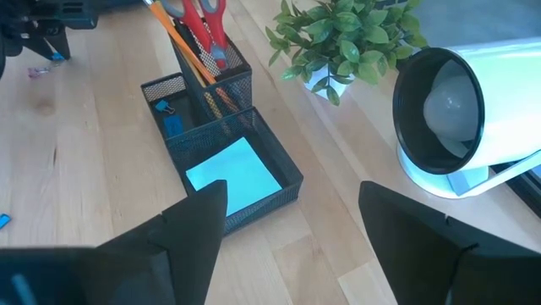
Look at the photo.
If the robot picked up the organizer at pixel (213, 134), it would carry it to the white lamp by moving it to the right in the frame.
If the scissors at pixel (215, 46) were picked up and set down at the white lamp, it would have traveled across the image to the right.
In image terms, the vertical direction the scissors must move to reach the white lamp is down.
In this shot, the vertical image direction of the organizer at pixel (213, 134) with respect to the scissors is down.
